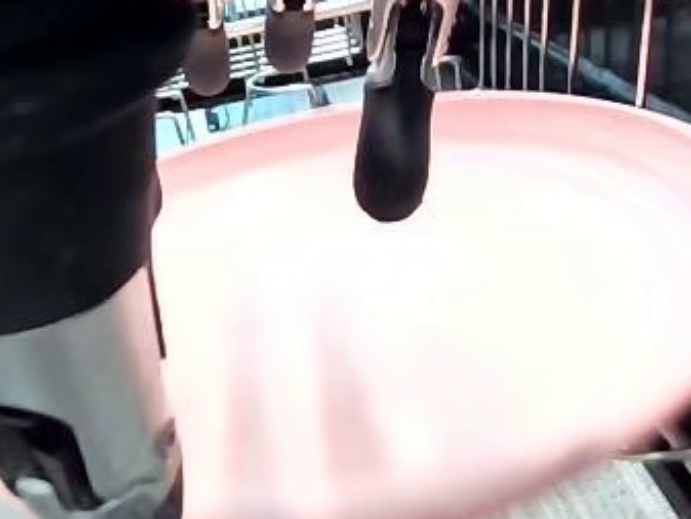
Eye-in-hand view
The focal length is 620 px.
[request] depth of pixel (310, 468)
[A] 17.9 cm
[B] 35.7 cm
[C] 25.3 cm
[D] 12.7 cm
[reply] [D]
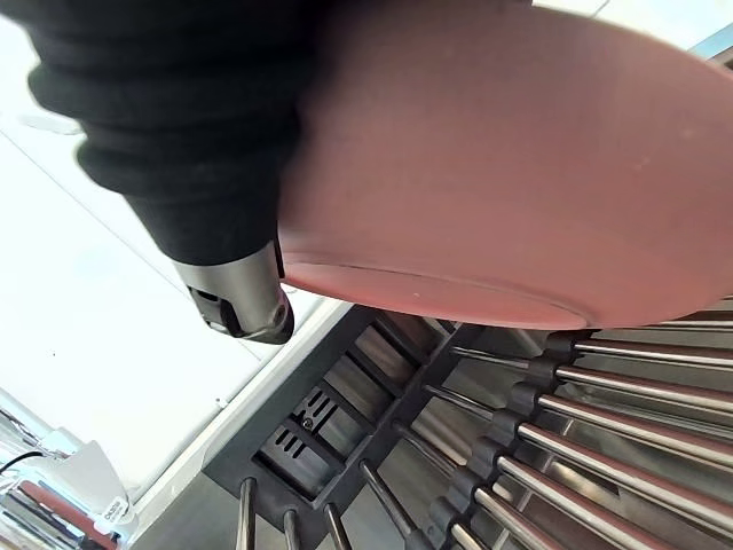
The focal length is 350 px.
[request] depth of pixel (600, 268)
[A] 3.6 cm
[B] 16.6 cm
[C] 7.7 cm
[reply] [C]
